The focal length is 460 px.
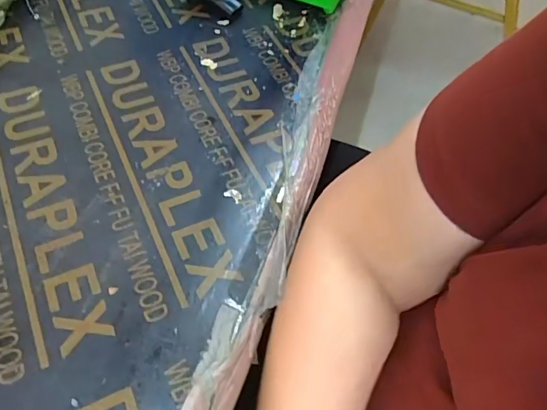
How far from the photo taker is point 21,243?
13.55 inches

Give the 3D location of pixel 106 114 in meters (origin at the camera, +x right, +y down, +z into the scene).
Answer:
(-0.156, -0.085, 0.416)

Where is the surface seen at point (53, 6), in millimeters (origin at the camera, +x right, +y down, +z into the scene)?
(-243, -218, 482)

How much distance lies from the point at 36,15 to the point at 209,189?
0.969 ft

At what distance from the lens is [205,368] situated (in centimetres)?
31.4

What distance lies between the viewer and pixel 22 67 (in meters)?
0.44

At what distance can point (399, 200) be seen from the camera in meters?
0.30

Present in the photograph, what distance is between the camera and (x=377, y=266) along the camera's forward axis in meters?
0.32

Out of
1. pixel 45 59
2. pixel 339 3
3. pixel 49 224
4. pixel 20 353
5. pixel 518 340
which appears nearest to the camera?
pixel 518 340

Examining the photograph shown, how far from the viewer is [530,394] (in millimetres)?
220

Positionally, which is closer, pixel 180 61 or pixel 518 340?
pixel 518 340

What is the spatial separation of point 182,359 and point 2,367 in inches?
4.66

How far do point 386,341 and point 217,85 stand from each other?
279mm

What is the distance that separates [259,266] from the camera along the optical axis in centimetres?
35.9

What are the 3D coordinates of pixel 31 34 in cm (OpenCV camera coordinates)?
(-25.5, -18.0, 46.2)

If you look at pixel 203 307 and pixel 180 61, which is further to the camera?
pixel 180 61

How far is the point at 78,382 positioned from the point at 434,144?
0.27 m

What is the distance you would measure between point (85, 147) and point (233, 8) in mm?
230

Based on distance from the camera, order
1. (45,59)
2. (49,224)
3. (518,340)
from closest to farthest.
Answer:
(518,340) < (49,224) < (45,59)

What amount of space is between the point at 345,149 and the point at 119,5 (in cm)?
32.6

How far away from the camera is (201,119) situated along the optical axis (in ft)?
1.40

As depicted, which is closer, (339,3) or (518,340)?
(518,340)

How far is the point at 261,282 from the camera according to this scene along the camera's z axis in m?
0.35
